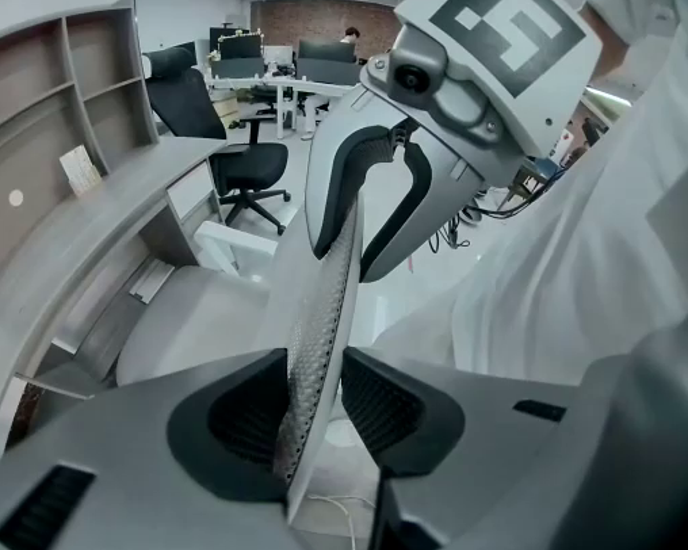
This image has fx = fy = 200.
More than 200in between the camera and the surface at (234, 114)? Answer yes or no. Answer: No.
More than 6in between the camera and the backrest at (320, 306)? Answer yes or no. Answer: No.
More than 2in between the camera and the surface at (415, 130)? Answer yes or no. Answer: Yes.
More than 50in between the camera and the surface at (402, 175)? Answer yes or no. Answer: Yes.
